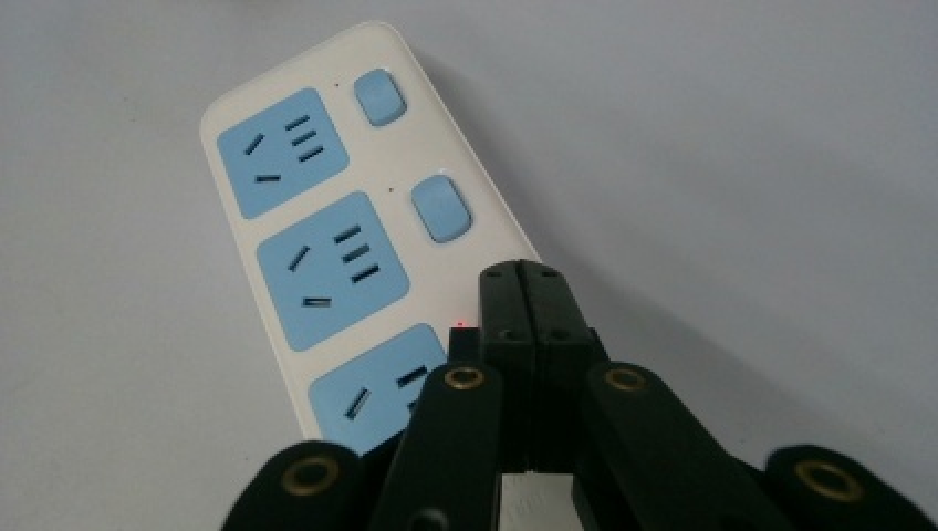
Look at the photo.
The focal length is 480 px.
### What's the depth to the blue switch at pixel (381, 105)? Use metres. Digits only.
0.137

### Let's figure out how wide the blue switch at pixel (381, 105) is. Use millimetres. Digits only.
11

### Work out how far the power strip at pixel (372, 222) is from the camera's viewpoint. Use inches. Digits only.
5.0

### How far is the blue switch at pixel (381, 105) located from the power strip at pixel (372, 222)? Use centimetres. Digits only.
3.6

